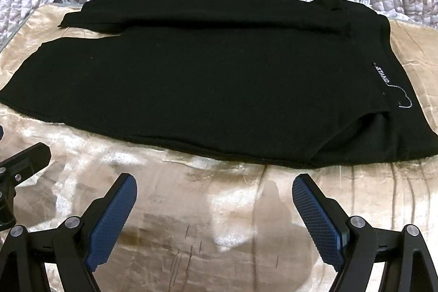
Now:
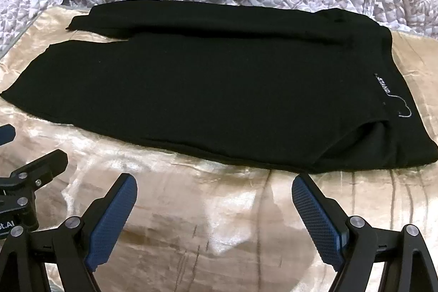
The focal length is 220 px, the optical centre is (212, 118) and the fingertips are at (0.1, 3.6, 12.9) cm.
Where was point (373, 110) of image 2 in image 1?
[373, 101]
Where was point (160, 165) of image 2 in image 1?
[151, 162]
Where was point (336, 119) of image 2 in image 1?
[334, 111]
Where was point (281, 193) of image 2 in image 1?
[277, 190]
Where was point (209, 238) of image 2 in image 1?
[202, 238]
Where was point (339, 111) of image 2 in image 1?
[337, 102]
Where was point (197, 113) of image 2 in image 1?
[189, 107]
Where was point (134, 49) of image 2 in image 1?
[127, 44]
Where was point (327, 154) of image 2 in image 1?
[325, 148]
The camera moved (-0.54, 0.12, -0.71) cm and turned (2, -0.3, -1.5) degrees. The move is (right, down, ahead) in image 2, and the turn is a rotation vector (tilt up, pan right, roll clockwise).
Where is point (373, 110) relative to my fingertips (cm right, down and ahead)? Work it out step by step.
In image 1: (373, 101)
Lens distortion: too large to triangulate
Depth by eye ≈ 17.0 cm
Right of the camera ≈ 15.4 cm
Down from the camera ≈ -0.7 cm
From the fingertips = (right, down, depth) − fingertips = (15.4, -0.7, 17.0) − (0.1, 3.6, 12.9) = (15.3, -4.3, 4.1) cm
Would the fingertips close on that exact spot? no
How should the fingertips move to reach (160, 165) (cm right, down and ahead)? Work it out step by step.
In image 1: (151, 162)
Lens distortion: small
Without the rotation = (151, 162) rotated by (-2, 0.3, 1.5) degrees = (151, 168)
Shift in x = 151 − 160 = -9 px, too small to triangulate
Depth by eye ≈ 16.6 cm
Right of the camera ≈ -4.1 cm
Down from the camera ≈ 3.7 cm
From the fingertips = (right, down, depth) − fingertips = (-4.1, 3.7, 16.6) − (0.1, 3.6, 12.9) = (-4.2, 0.1, 3.7) cm
Would the fingertips close on that exact spot? no
